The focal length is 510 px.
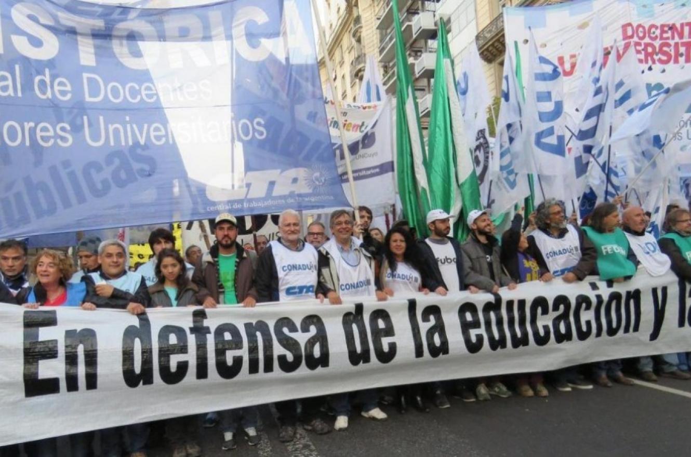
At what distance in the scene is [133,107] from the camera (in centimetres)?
405

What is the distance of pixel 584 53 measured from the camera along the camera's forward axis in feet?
22.9

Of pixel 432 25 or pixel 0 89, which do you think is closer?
pixel 0 89

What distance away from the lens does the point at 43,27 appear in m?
3.92

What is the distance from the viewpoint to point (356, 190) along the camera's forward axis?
672cm

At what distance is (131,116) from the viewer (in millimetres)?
4023

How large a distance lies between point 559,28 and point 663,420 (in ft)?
21.0

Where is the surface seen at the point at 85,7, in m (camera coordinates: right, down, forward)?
(-2.08, -1.78, 4.07)

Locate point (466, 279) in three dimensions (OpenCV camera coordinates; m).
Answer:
(1.02, 0.43, 4.30)

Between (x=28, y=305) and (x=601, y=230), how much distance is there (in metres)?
4.40

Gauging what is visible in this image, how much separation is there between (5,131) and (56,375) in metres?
1.81

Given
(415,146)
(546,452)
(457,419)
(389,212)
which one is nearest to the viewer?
(546,452)

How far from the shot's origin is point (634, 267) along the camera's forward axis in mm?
4395

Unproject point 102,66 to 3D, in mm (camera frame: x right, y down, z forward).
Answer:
(-1942, -1296, 4051)

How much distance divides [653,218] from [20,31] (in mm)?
7107

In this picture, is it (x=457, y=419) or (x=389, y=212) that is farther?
(x=389, y=212)

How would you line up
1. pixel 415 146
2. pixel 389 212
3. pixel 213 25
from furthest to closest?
pixel 389 212 → pixel 415 146 → pixel 213 25

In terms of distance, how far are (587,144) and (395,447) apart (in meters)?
4.68

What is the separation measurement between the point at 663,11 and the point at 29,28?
27.2 feet

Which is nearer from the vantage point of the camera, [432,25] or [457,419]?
[457,419]

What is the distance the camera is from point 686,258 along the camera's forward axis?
451cm

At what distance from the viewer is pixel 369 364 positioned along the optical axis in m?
3.75

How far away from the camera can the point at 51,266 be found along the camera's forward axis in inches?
129
